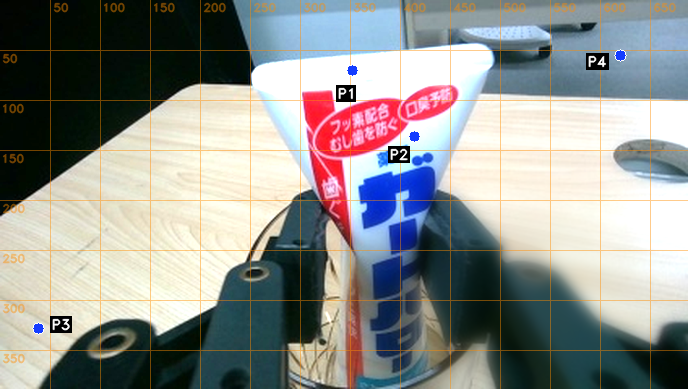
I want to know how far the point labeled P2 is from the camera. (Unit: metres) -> About 0.079 m.
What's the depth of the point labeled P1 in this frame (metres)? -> About 0.076 m.
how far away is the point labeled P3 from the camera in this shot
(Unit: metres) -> About 0.242 m.
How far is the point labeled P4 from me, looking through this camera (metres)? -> About 1.413 m.
